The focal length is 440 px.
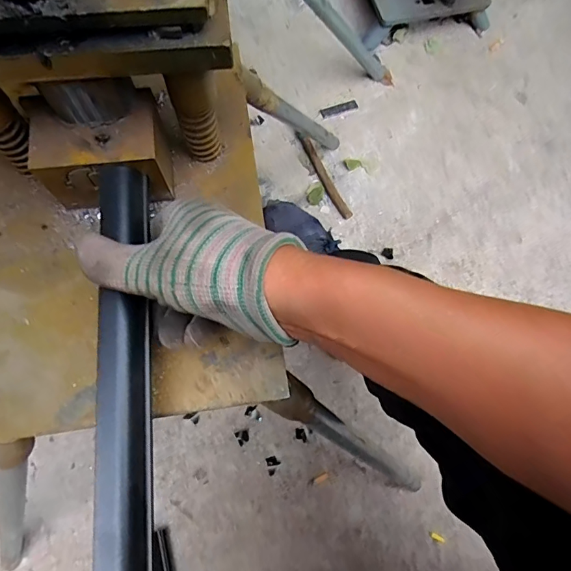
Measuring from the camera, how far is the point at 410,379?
0.230 m

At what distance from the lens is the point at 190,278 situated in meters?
0.231

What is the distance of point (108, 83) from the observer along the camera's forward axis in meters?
0.280

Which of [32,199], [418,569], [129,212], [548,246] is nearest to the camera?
[129,212]

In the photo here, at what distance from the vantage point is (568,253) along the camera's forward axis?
786mm

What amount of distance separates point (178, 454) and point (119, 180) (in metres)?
0.495

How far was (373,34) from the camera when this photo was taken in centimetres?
89.8

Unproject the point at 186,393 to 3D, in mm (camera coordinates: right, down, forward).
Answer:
(-70, 77, 317)

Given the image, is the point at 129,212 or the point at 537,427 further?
the point at 129,212

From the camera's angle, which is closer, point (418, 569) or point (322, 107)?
point (418, 569)

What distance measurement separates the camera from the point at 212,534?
0.643 m

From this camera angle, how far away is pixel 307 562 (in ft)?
2.068

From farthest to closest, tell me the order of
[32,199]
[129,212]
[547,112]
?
1. [547,112]
2. [32,199]
3. [129,212]

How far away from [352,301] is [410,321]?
30 millimetres

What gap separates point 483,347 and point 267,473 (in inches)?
20.70

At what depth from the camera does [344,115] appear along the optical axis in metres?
0.852

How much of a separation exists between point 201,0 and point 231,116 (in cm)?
15.7

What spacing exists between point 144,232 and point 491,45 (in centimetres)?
92.1

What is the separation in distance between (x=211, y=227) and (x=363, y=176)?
2.037ft

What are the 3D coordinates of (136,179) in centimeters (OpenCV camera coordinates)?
(-10.5, -7.5, 31.3)

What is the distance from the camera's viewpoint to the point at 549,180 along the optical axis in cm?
83.0

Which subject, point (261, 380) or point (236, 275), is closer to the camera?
point (236, 275)

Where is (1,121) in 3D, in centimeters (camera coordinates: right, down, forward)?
(-19.6, -11.3, 30.6)
